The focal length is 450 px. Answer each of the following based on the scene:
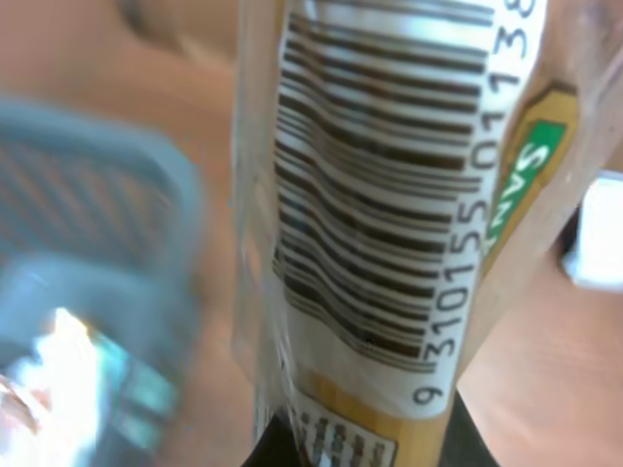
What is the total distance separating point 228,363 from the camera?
21.31 inches

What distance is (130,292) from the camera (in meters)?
0.543

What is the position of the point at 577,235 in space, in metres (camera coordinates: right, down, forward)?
(0.361, 0.003, 0.566)

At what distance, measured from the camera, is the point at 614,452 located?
1.648 ft

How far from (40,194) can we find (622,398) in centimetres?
70.2

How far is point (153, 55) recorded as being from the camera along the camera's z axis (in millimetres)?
749

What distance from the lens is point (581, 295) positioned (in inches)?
23.23

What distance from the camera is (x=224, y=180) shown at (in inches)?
25.57

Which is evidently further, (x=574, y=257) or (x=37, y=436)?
(x=574, y=257)

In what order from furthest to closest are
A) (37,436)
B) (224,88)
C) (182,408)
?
(224,88) → (182,408) → (37,436)

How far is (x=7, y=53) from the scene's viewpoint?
67.2 centimetres

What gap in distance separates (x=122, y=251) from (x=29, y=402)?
16.8 centimetres

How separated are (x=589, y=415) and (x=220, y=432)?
0.452m

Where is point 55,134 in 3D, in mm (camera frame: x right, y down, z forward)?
(-188, -73, 348)

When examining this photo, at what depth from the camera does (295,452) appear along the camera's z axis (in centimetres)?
6.3

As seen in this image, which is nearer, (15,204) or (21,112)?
(21,112)

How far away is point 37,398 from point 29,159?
23.9cm

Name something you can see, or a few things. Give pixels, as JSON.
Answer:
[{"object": "packet", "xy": [372, 194]}]
